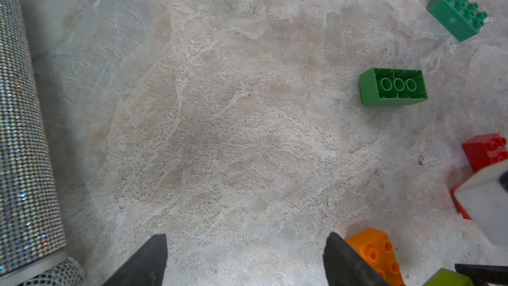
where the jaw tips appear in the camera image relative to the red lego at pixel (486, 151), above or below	below
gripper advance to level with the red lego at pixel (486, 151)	12.2 cm
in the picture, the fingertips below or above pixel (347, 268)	above
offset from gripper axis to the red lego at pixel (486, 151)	right 25.7 cm and down 3.8 cm
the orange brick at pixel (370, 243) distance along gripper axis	5.0 cm
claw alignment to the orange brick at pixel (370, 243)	right 10.5 cm and down 7.5 cm
